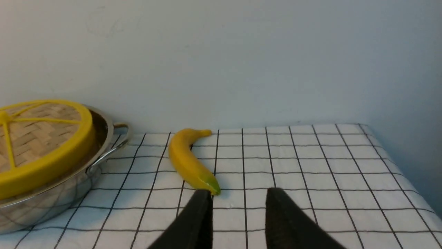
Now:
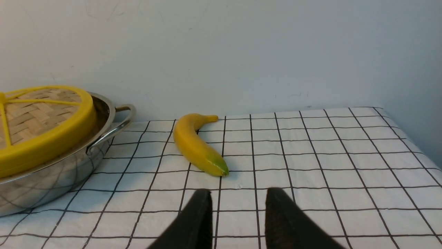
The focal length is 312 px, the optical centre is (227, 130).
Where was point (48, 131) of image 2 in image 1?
[50, 153]
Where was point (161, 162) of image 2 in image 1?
[156, 178]
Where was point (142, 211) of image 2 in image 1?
[138, 229]
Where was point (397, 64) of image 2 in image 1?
[382, 85]
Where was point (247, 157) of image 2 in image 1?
[237, 175]
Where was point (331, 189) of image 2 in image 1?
[315, 210]
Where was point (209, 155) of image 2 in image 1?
[201, 175]
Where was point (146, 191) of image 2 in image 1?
[142, 208]
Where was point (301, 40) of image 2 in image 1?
[292, 62]
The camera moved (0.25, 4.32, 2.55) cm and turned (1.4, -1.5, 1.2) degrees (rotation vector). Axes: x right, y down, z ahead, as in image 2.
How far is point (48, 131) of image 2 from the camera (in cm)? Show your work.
In image 1: (50, 153)
Lens distortion: small
Without the rotation = (50, 153) rotated by (-1.4, 1.5, -1.2) degrees = (61, 164)
Parallax in y = 164 - 131 = 33 px
Pixels from centre = 164 - 130 = 34 px
Depth = (focal length × move down - pixels from centre × move ahead) / parallax = (312 × 4.32 - 34 × 2.55) / 33 = (1347.84 - 86.7) / 33 = 1261.14 / 33 = 38.2 cm
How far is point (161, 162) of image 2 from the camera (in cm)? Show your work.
In image 1: (156, 178)
Lens distortion: small
Without the rotation = (156, 178) rotated by (-1.4, 1.5, -1.2) degrees = (165, 187)
Parallax in y = 187 - 162 = 25 px
Pixels from centre = 187 - 130 = 57 px
Depth = (focal length × move down - pixels from centre × move ahead) / parallax = (312 × 4.32 - 57 × 2.55) / 25 = (1347.84 - 145.35) / 25 = 1202.49 / 25 = 48.1 cm
